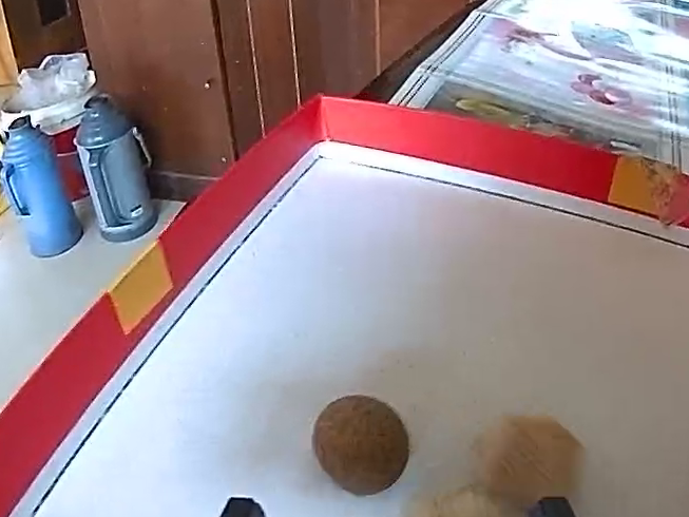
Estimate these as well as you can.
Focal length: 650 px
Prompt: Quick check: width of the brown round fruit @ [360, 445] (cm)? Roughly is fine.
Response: Approximately 2 cm.

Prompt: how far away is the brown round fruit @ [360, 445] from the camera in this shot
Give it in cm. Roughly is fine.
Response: Approximately 14 cm.

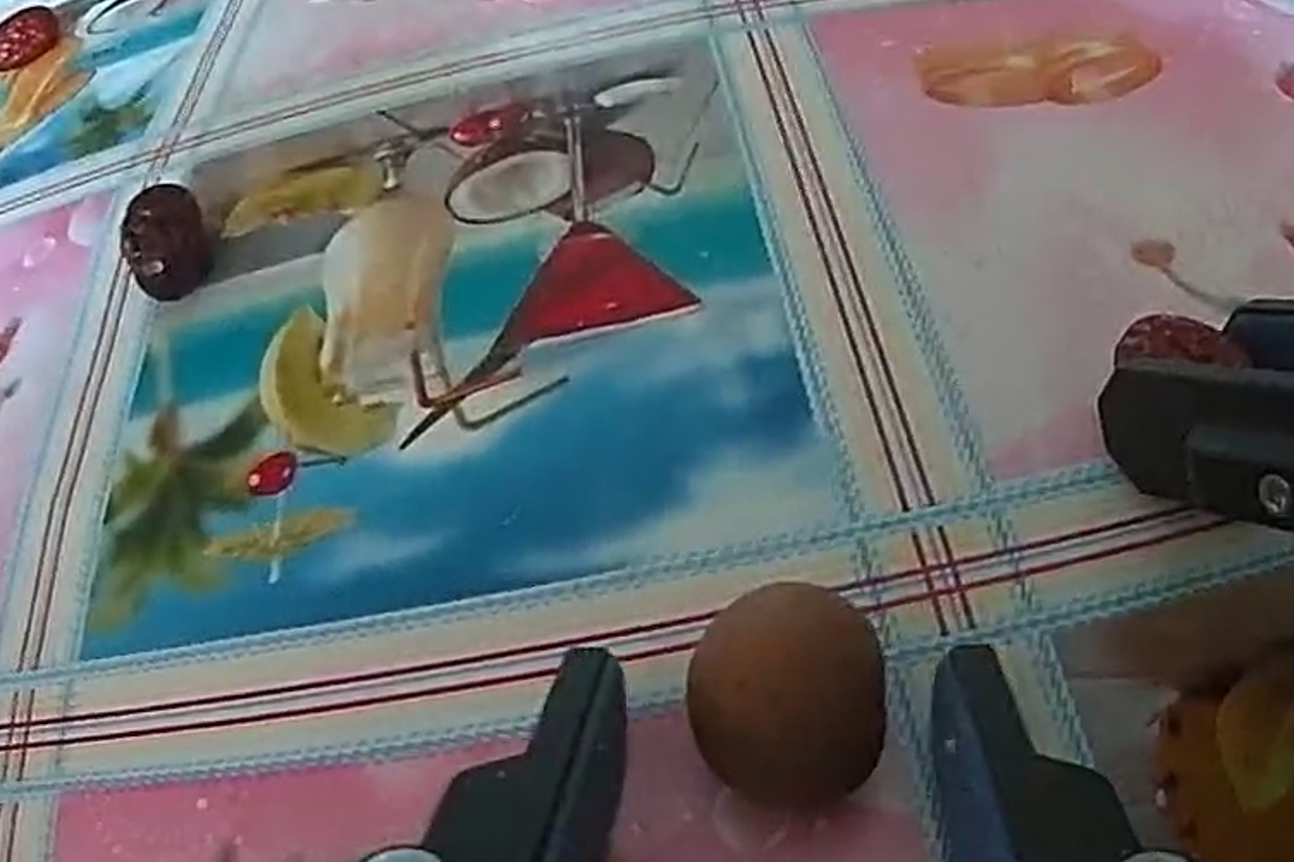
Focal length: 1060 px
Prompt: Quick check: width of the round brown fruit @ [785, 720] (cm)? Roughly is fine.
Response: Approximately 2 cm.

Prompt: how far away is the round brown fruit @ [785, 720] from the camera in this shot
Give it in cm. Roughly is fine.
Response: Approximately 11 cm.

